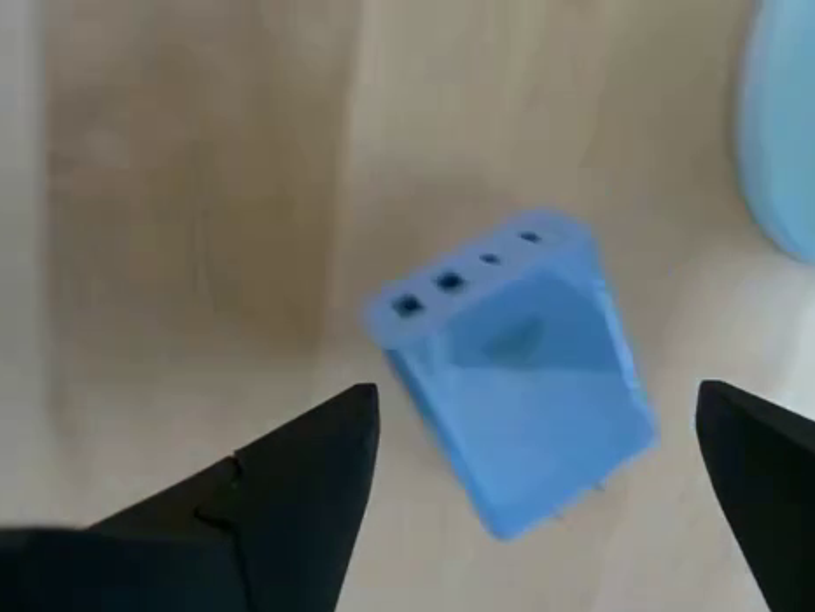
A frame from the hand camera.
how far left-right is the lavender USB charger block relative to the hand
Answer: 0.5 cm to the left.
